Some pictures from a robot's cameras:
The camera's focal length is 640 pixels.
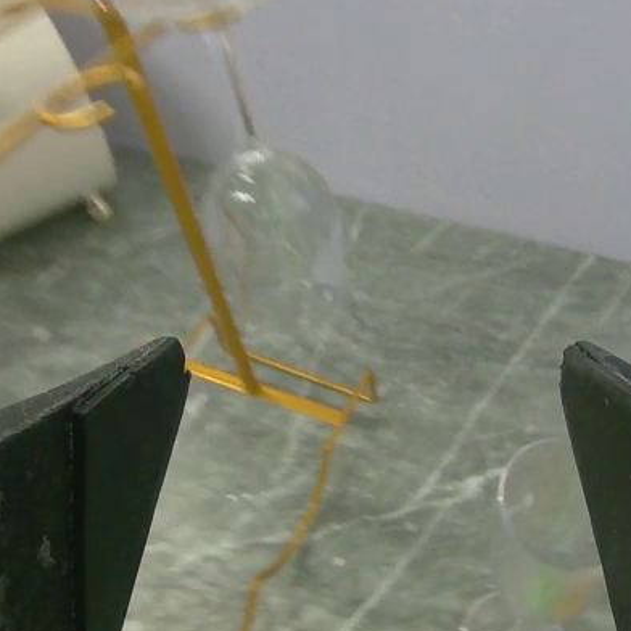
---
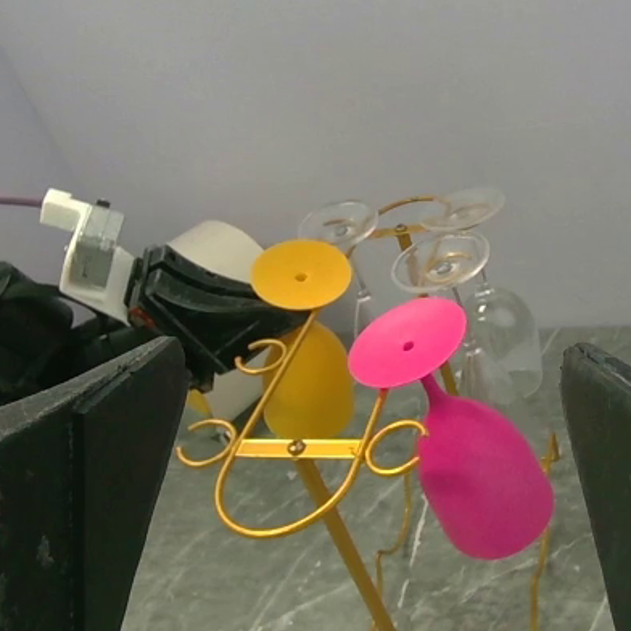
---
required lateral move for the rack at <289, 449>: left
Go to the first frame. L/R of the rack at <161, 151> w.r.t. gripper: left
